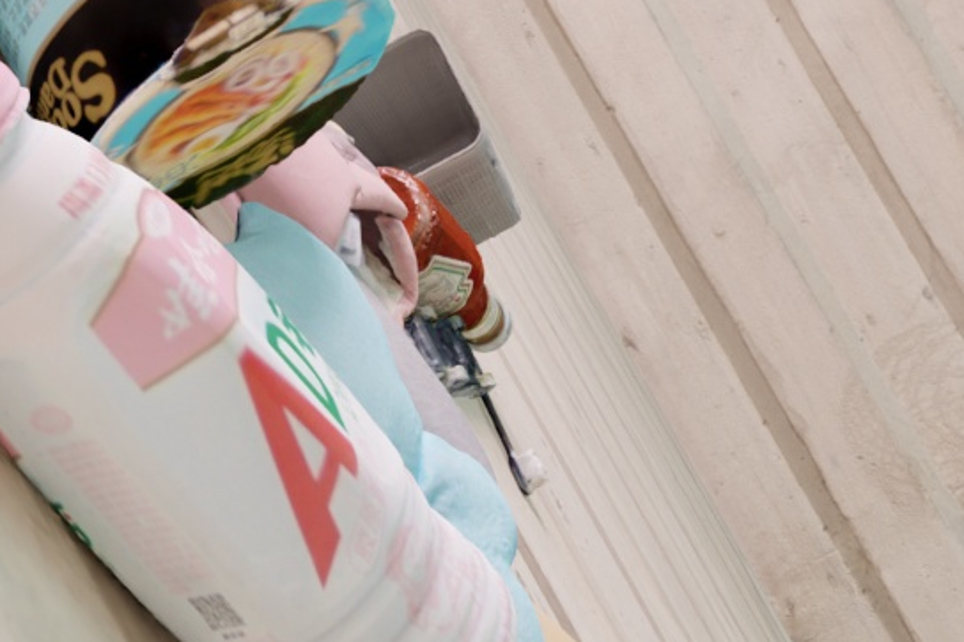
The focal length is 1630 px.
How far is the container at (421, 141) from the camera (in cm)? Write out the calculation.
Opposite edges: (389, 44), (492, 238)
Physical size ≈ 12.8 cm
Size in pixels = √((492 - 389)² + (238 - 44)²) = 220 px
Distance = focal length · physical size / size in pixels = 1630 · 12.8 / 220 = 94.8 cm
